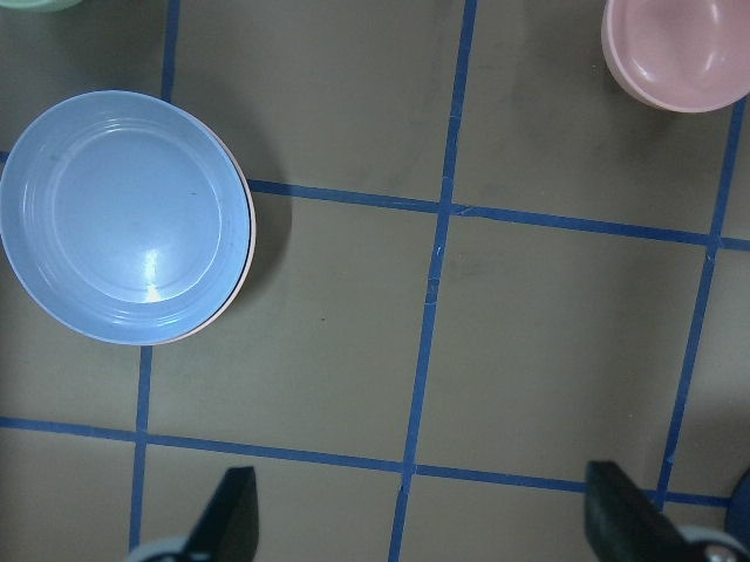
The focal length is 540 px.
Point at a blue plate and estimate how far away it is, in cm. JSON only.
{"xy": [129, 228], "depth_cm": 46.6}
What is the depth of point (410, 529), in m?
0.510
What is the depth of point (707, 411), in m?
0.496
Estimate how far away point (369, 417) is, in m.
0.495
